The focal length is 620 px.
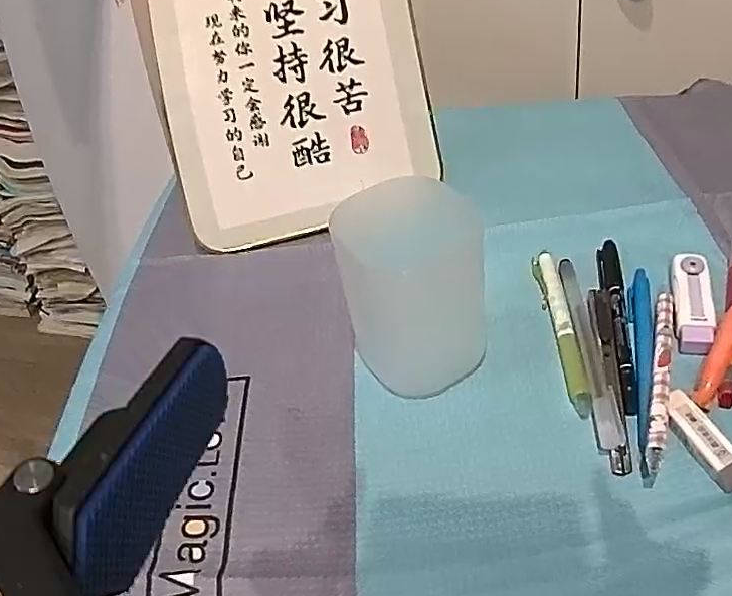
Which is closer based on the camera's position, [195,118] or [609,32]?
[195,118]

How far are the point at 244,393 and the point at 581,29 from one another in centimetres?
59.4

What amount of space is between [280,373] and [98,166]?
609 millimetres

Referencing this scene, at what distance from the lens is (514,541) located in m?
0.267

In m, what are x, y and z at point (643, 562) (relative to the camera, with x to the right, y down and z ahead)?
(0.116, 0.126, 0.243)

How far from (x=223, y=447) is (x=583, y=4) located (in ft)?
2.077

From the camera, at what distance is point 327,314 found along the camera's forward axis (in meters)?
0.395

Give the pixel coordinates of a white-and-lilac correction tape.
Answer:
(692, 303)

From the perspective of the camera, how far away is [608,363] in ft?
1.062

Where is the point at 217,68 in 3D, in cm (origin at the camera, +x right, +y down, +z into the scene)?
(-11.0, -15.6, 41.0)

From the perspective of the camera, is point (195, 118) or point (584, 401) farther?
point (195, 118)

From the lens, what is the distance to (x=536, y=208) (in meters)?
0.442

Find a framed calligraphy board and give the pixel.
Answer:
(288, 69)

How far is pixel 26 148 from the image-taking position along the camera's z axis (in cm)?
93.5

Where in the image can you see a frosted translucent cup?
[410,291]

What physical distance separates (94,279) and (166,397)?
988 millimetres

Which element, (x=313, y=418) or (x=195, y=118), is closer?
(x=313, y=418)

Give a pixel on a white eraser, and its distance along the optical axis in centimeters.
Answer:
(707,439), 27.1 centimeters

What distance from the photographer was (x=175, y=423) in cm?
10.0

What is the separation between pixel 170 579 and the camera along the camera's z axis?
0.270 meters

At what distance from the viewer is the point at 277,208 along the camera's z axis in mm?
444
